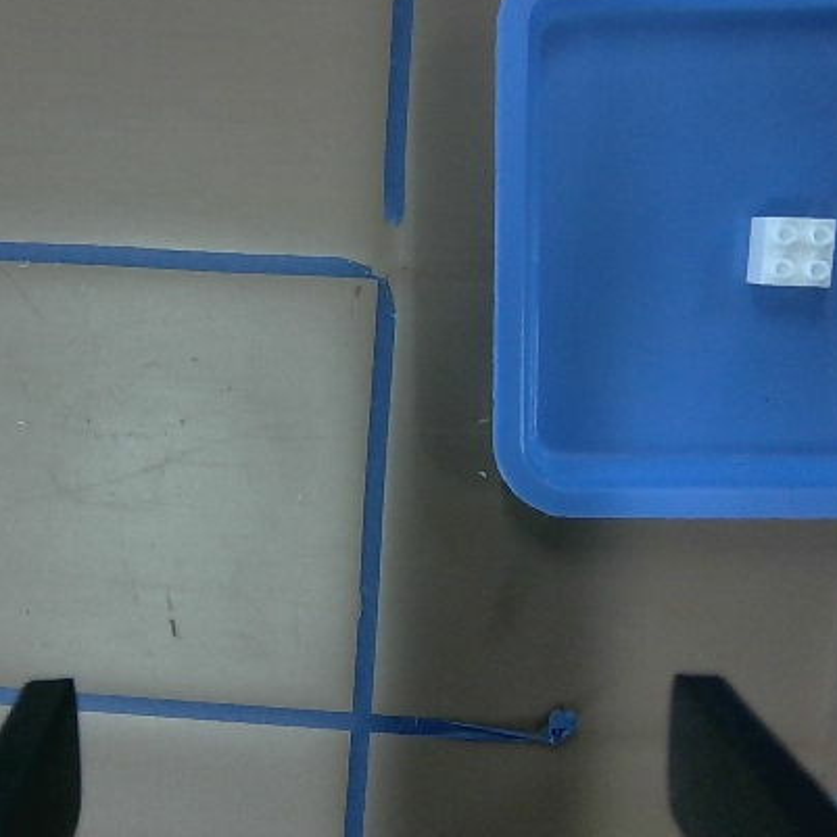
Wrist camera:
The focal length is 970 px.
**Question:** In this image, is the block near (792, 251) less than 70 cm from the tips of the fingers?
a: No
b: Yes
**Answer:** b

